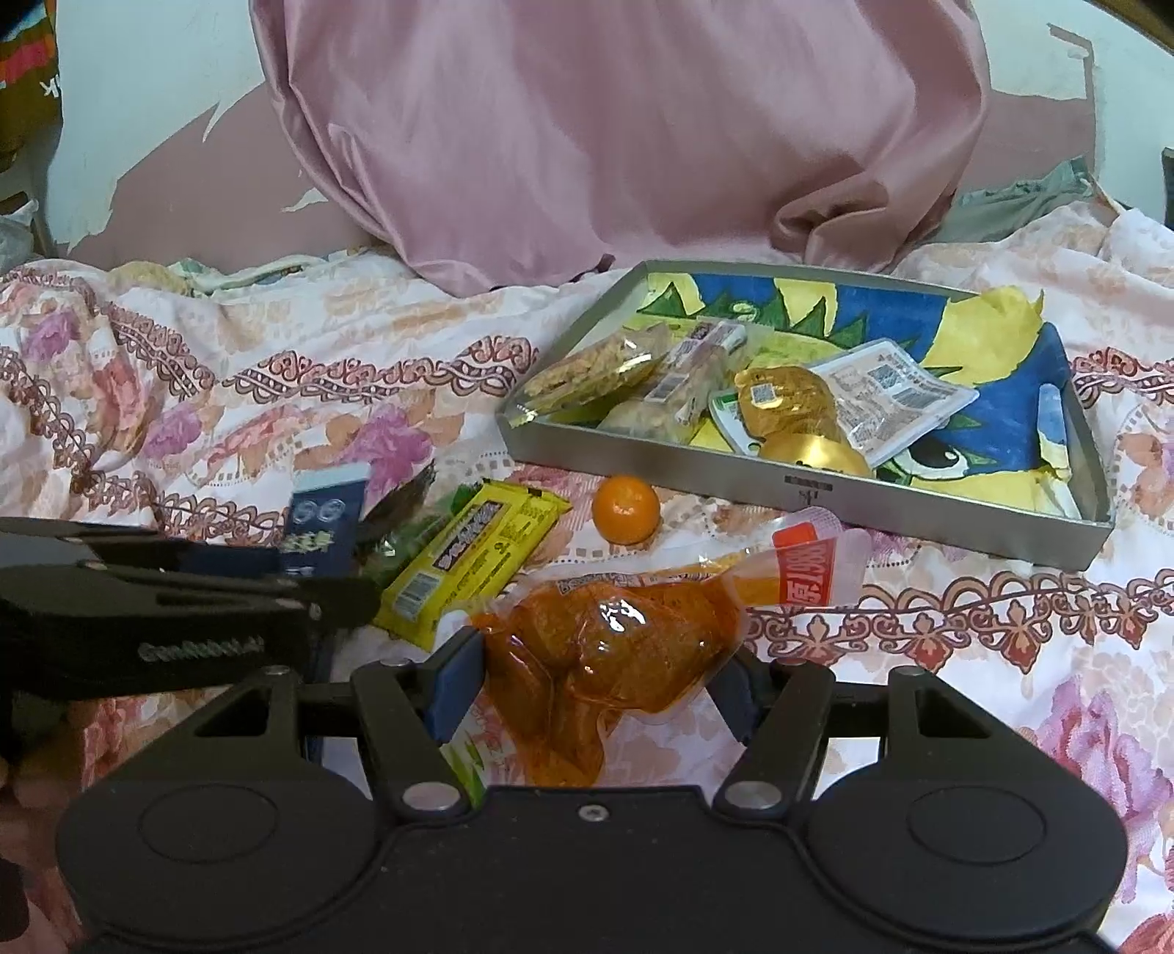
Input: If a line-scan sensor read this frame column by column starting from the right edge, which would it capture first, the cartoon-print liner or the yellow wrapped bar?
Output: the cartoon-print liner
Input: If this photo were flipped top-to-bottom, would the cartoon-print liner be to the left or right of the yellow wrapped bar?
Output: right
